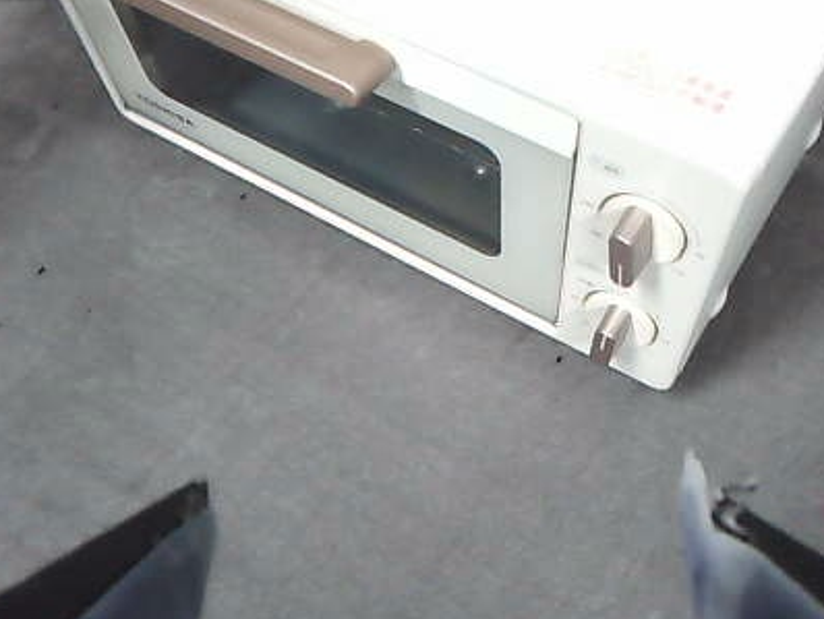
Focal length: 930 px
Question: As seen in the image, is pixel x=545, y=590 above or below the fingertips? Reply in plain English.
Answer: Pixel x=545, y=590 appears below the fingertips in the image.

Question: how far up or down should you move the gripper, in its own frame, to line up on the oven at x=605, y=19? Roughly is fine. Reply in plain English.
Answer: Go 5 cm up.

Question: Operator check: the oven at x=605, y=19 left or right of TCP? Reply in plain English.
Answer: I'm going with right.

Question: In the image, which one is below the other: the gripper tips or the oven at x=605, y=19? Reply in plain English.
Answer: In the image, the gripper tips are below the oven at x=605, y=19.

